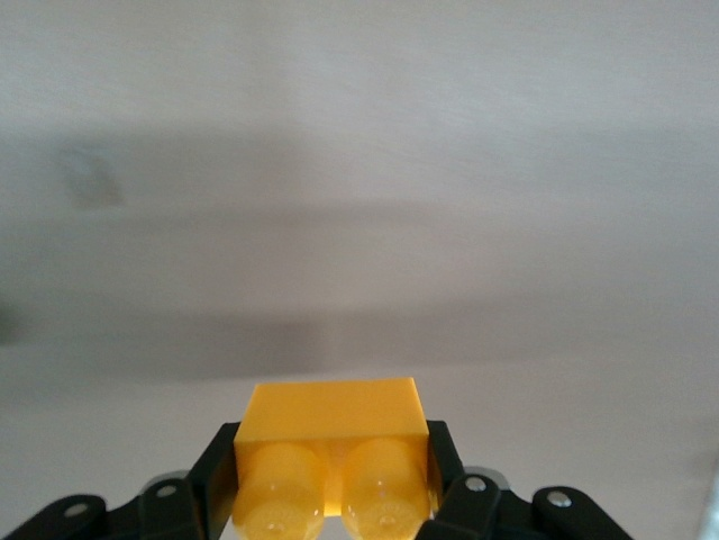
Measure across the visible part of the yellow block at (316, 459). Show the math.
Real size ≈ 6.0 cm
Endpoints: (237, 459), (426, 459)
Size in pixels = 426 − 237 = 189 px
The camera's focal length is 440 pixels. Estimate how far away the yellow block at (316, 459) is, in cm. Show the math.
Distance from the camera = focal length × real size ÷ size in pixels = 440 × 6.0 ÷ 189 = 14.0 cm
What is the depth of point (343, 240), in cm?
23.6
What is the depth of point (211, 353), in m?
0.249
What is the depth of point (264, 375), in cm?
25.7
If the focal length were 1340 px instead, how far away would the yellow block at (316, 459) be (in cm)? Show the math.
Distance from the camera = focal length × real size ÷ size in pixels = 1340 × 6.0 ÷ 189 = 42.5 cm
